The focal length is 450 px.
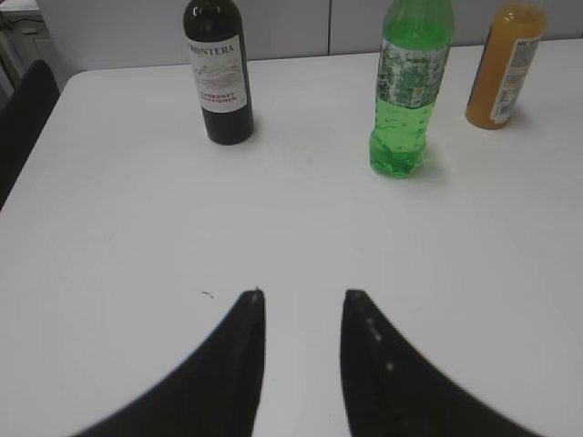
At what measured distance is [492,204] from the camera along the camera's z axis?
1.579 ft

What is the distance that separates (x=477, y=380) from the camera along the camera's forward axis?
35.0 cm

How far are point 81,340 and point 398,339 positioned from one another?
0.36m

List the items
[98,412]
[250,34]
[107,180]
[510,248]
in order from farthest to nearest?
[250,34] → [107,180] → [510,248] → [98,412]

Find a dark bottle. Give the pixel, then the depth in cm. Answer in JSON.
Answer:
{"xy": [218, 72], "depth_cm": 48.4}

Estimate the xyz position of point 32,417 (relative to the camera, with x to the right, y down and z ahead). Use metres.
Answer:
(-0.194, 0.156, 0.333)

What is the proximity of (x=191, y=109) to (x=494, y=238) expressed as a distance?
40.9 cm

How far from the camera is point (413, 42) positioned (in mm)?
386

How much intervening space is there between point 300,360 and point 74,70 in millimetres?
580

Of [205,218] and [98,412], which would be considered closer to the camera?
[98,412]

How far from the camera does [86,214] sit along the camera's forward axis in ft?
1.56

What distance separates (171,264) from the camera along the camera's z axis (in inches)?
16.91

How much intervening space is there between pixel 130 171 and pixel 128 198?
45mm

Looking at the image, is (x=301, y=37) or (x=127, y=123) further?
(x=301, y=37)

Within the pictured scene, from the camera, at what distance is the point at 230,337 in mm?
91

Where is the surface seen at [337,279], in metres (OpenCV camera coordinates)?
(0.040, 0.068, 0.416)

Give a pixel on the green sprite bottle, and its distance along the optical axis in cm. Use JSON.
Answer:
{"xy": [411, 86], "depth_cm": 41.6}

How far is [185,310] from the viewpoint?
39.5 cm

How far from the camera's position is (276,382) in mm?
350

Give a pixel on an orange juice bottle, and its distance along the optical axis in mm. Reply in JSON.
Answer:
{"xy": [503, 63], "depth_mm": 502}
